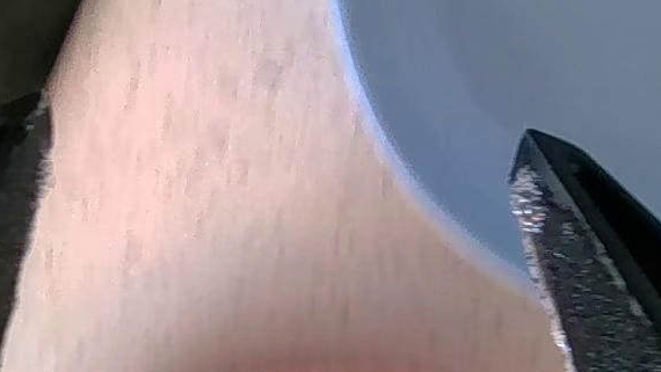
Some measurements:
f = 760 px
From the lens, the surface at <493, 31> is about 0.18 m away.
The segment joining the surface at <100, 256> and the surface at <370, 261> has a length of 0.07 m.
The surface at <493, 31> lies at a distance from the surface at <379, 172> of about 0.04 m.
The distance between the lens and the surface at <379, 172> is 0.19 m.
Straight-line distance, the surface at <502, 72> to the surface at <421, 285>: 0.06 m.
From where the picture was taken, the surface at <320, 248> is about 0.20 m away.
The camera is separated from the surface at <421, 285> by 0.21 m.
